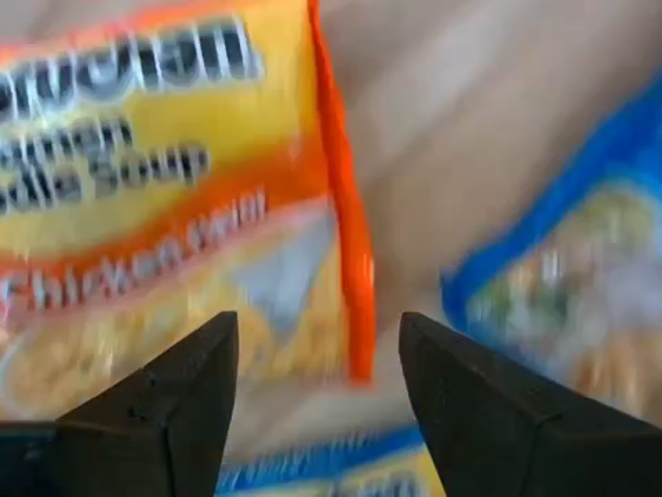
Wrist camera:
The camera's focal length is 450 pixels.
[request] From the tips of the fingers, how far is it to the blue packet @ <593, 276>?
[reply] Approximately 82 mm
